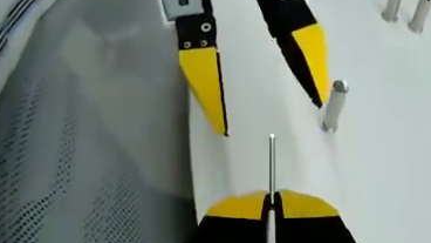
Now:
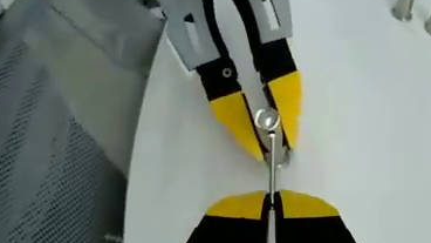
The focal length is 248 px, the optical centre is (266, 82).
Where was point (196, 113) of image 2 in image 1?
[243, 103]
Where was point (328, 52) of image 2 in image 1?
[340, 49]
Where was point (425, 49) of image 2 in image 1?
[411, 48]
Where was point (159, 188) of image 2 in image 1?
[224, 169]
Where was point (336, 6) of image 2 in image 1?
[338, 13]
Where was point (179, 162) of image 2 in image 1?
[238, 144]
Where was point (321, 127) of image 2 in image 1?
[347, 105]
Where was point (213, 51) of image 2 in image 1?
moved
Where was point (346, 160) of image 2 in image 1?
[369, 126]
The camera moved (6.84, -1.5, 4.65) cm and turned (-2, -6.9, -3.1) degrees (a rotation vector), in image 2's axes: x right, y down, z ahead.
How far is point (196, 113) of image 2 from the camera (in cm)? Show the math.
Match in image 1: (243, 103)
Lens distortion: small
Corrected for the turn = (243, 103) rotated by (2, 6.9, 3.1) degrees = (272, 94)
Shift in x = 272 - 196 = 76 px
Pixels from centre = 272 - 266 = 6 px
Depth = (focal length * move right - pixels from centre * move ahead) / shift = (248 * 6.84 - 6 * 4.65) / 76 = (1696.32 - 27.9) / 76 = 1668.42 / 76 = 22.0 cm
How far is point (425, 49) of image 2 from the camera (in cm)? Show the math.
Match in image 1: (411, 48)
Lens distortion: too large to triangulate
Depth: about 22.5 cm
